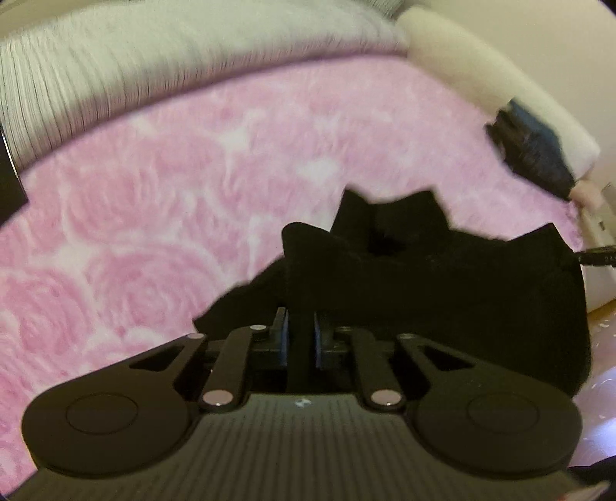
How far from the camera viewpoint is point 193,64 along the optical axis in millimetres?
407

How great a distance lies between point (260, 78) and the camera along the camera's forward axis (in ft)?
1.73

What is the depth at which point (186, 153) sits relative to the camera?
35.4cm

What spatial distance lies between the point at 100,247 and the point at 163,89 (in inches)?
12.20

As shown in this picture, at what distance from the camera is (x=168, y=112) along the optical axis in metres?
0.40

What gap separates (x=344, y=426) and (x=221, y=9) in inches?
29.04

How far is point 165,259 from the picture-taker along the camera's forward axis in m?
0.27

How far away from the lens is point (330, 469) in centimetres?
4.2

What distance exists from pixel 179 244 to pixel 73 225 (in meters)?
0.14

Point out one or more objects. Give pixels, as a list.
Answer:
- black garment [442, 293]

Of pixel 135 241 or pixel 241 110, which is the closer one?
pixel 135 241

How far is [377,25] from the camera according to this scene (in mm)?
772

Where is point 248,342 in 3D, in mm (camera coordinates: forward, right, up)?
(91, -19, -30)

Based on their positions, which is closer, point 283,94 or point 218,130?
point 218,130

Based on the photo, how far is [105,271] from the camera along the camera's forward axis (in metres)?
0.24

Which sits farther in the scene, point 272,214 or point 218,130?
point 218,130

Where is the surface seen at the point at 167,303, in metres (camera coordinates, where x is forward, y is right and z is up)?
(0.243, -0.127, -0.050)

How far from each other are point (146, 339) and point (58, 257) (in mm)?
145
